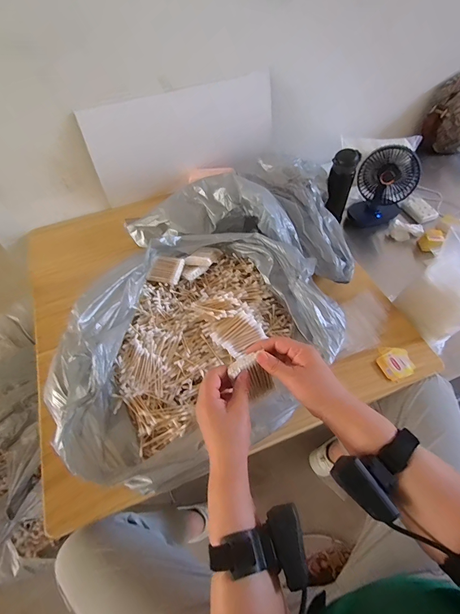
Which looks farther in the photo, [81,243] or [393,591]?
[81,243]

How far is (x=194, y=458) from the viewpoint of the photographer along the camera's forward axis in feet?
1.540

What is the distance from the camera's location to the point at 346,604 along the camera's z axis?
14.20 inches

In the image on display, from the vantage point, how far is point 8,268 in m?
1.586

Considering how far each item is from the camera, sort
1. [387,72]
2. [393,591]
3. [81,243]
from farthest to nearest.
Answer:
1. [387,72]
2. [81,243]
3. [393,591]

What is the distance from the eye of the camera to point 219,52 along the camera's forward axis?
832mm

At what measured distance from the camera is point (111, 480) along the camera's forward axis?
0.471m

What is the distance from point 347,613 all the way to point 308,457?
68.2 cm

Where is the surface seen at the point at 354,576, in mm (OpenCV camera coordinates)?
(181, 394, 482)

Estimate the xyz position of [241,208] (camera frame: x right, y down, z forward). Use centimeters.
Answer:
(2.6, -22.4, 74.0)

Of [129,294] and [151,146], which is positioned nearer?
[129,294]

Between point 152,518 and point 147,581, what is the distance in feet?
0.580

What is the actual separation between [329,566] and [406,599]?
21.8 centimetres

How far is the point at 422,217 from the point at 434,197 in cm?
13.9

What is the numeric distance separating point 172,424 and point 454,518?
358 millimetres

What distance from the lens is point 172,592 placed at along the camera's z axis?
46.8cm

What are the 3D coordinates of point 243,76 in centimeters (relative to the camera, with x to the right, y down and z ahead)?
(3.5, -62.1, 87.2)

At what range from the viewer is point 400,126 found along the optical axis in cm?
126.7

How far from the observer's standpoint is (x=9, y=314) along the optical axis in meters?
1.140

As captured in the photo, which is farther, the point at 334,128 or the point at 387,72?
the point at 387,72

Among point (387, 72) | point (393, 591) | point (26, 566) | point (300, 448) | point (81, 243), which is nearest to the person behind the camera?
point (393, 591)

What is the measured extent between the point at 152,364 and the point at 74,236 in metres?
0.548

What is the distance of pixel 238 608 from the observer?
316mm
